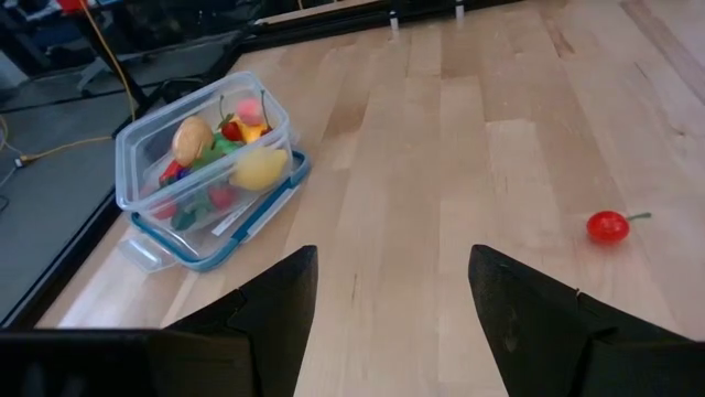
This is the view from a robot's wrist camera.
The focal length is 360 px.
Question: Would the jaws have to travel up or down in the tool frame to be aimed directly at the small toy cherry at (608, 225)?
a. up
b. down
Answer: b.

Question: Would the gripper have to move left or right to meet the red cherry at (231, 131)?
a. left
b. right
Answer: a.

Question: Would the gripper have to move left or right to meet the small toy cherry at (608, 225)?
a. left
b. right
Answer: b.

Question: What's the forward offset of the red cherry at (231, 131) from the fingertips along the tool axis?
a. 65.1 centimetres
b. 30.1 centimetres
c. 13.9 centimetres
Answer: b.

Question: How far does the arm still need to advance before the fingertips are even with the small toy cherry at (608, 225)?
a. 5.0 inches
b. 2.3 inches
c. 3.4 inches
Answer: a.

